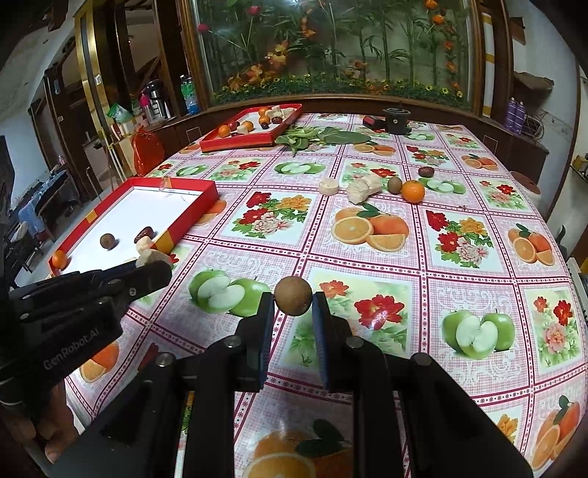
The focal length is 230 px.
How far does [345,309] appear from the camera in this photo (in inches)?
7.11

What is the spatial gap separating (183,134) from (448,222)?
164.2 centimetres

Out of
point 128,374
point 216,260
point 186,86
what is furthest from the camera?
point 186,86

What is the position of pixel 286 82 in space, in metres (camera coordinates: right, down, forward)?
(-0.030, -0.987, 1.146)

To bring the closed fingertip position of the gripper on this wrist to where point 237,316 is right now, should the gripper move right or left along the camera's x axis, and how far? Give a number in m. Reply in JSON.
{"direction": "left", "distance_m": 0.048}

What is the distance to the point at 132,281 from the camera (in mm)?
109

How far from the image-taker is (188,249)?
25.7 centimetres

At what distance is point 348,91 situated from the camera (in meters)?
1.084

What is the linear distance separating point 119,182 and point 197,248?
89.00 inches

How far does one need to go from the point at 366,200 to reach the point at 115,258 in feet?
1.180

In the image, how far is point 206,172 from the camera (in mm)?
417

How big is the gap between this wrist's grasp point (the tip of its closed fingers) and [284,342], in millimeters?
55

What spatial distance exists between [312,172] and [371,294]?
23.1 centimetres

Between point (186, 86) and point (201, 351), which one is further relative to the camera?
point (186, 86)

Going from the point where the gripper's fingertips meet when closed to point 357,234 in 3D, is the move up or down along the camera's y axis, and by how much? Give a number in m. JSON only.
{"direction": "up", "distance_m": 0.045}

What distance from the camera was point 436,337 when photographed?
0.146 meters

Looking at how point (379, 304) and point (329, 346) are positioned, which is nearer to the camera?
point (329, 346)

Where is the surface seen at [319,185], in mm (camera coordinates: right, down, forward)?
(38, -78, 302)

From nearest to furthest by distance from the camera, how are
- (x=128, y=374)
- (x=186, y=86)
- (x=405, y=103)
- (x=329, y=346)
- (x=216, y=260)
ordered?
(x=329, y=346) < (x=128, y=374) < (x=216, y=260) < (x=405, y=103) < (x=186, y=86)

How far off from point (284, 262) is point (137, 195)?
371 millimetres

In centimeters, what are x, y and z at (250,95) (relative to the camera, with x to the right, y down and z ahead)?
(-26.2, -94.1, 121.8)

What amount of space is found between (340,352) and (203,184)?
32.3 centimetres

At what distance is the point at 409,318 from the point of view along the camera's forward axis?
0.163 meters

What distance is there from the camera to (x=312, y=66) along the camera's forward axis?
105.0 cm

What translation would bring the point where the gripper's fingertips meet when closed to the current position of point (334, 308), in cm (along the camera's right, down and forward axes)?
(3.5, 1.9, 5.3)

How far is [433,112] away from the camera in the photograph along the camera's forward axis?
3.082 feet

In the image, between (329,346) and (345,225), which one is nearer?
(329,346)
